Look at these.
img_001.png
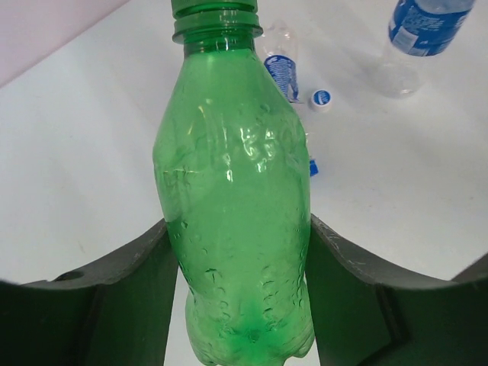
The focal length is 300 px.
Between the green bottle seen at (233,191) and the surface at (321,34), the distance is 46.7 cm.
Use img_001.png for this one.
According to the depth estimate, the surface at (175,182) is 10.4 cm from the camera.
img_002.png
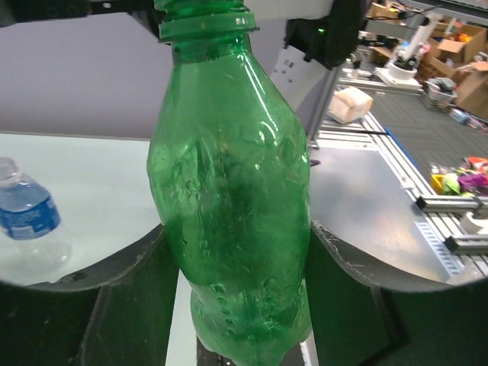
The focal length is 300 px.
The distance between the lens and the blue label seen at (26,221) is 38.1 cm.
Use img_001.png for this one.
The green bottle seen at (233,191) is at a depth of 9.9 cm.
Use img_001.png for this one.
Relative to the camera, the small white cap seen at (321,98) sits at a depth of 42.6 cm.
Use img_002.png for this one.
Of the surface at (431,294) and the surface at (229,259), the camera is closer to the surface at (431,294).
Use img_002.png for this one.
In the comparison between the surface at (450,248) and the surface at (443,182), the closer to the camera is the surface at (450,248).
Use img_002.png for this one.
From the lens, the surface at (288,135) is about 10.1 cm away.
